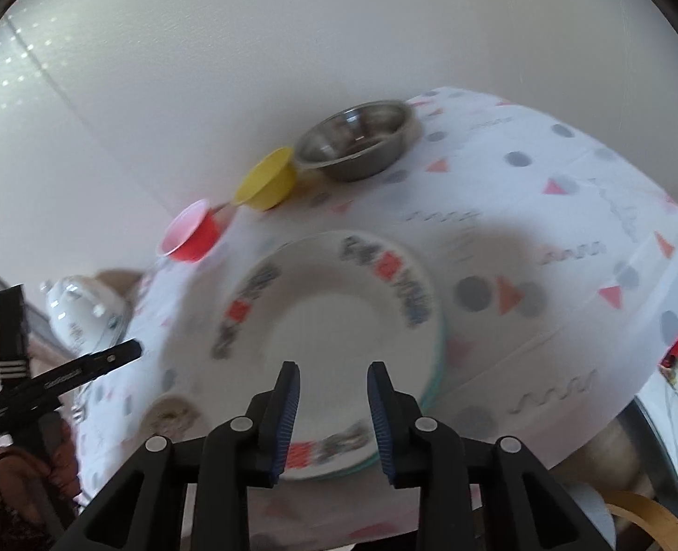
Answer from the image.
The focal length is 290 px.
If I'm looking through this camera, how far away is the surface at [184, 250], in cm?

About 39.0 centimeters

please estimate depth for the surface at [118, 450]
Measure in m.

About 0.263 meters

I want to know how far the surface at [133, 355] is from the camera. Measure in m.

About 0.218 meters

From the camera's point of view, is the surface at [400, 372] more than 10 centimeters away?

Yep

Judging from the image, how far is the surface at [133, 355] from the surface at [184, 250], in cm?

About 21.0 centimeters

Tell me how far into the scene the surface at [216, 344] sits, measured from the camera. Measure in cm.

About 24.4 centimeters

